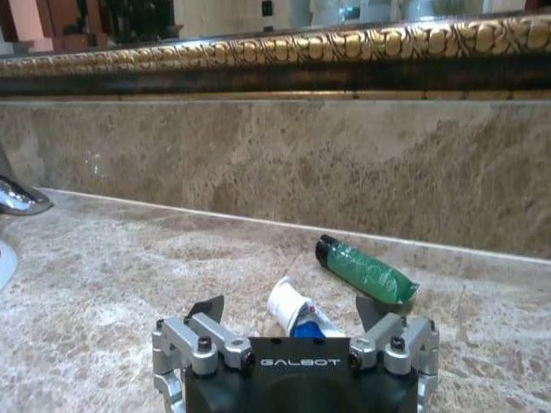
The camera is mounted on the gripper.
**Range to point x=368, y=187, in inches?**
13.5 inches

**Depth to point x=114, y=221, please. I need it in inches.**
16.7 inches

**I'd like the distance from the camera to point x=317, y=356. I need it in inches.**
5.0 inches

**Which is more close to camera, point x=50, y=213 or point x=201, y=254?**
point x=201, y=254

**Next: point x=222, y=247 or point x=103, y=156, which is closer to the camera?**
point x=222, y=247

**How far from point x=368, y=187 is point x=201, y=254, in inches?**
8.2 inches

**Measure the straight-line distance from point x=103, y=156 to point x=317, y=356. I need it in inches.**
18.8 inches

